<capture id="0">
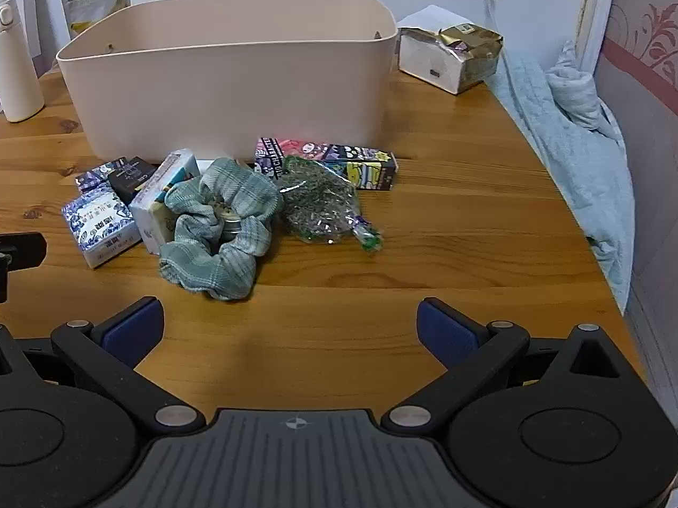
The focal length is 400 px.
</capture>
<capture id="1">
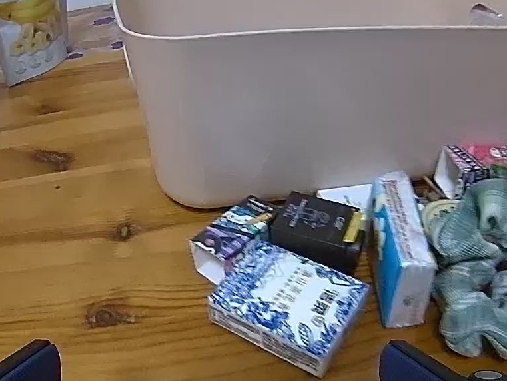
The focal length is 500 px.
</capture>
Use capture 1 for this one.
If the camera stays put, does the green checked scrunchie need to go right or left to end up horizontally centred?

left

